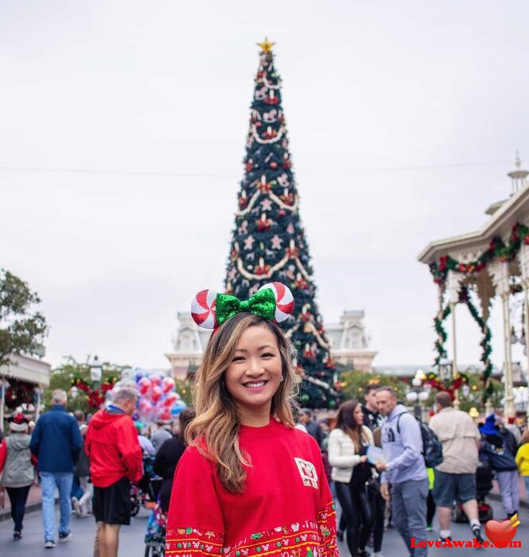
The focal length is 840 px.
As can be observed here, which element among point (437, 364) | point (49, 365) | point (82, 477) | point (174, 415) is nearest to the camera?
point (174, 415)

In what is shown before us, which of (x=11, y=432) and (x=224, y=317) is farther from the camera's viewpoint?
(x=11, y=432)

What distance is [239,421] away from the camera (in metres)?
3.33

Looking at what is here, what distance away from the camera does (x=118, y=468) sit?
812cm

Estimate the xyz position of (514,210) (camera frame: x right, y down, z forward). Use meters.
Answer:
(5.74, -1.56, 19.36)

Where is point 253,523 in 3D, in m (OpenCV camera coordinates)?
(-0.04, 0.88, 3.03)

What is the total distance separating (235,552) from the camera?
3.00m

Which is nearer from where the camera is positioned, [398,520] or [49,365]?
[398,520]

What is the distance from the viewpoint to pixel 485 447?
13.2 metres

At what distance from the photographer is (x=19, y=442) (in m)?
12.2

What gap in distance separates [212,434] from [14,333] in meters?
19.9

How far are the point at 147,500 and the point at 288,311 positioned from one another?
1100cm

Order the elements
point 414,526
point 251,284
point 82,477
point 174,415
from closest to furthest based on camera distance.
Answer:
point 414,526
point 174,415
point 82,477
point 251,284

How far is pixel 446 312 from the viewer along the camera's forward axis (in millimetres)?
25375

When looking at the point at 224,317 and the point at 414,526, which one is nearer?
the point at 224,317

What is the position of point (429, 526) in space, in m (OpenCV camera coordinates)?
(2.37, 3.56, 12.09)

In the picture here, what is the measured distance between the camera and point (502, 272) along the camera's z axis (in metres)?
22.5

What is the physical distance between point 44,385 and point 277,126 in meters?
18.1

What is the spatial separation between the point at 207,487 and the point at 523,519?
38.4 feet

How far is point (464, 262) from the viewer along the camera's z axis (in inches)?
959

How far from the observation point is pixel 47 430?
1133cm

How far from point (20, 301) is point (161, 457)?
15.2 metres

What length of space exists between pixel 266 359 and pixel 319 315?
27.3 meters
